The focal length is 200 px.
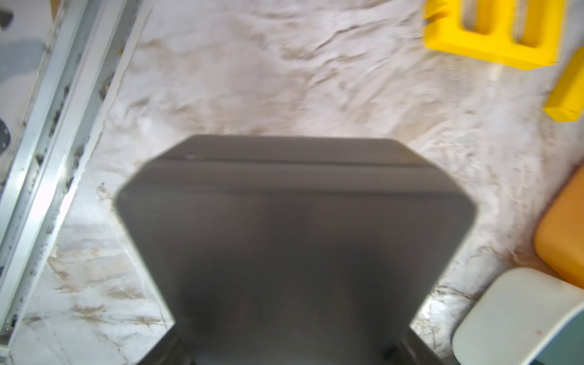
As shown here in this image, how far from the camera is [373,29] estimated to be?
16.2 cm

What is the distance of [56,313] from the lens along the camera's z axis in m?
0.17

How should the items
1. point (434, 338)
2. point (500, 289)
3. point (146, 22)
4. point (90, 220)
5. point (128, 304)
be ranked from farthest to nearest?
point (434, 338)
point (500, 289)
point (128, 304)
point (90, 220)
point (146, 22)

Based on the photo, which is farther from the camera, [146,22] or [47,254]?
[47,254]

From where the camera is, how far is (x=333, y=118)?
0.17 metres

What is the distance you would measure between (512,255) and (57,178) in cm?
47.2

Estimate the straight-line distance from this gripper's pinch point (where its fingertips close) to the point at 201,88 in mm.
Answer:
145

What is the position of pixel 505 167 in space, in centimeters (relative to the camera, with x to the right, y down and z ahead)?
(23.3, -2.3, 22.1)

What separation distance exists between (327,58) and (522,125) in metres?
0.22

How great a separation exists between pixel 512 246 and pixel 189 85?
386 mm

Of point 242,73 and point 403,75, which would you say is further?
point 403,75

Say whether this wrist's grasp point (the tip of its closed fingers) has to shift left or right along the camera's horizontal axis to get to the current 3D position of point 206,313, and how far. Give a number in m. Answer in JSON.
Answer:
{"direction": "left", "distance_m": 0.022}

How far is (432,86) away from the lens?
18.3cm

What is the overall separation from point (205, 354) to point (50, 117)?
0.681 ft

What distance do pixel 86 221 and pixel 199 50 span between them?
144 millimetres

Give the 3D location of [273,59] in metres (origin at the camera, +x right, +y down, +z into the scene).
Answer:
(-0.011, -0.091, 0.153)

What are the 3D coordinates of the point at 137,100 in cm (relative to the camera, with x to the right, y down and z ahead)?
(-10.5, -5.8, 14.2)

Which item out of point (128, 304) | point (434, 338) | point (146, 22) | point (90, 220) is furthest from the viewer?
point (434, 338)

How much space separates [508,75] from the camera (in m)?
0.20

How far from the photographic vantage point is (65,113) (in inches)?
6.04

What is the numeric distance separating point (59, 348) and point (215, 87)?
24.1 cm

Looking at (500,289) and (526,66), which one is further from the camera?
(500,289)

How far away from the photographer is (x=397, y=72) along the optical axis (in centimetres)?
17.4

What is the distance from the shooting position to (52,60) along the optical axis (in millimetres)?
153

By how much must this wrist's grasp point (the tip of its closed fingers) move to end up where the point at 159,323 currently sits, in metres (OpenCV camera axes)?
(-0.116, 0.062, 0.089)

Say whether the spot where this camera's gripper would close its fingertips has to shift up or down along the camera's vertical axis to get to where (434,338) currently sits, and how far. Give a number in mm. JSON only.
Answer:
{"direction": "down", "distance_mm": 129}

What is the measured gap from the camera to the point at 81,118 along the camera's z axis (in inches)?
5.85
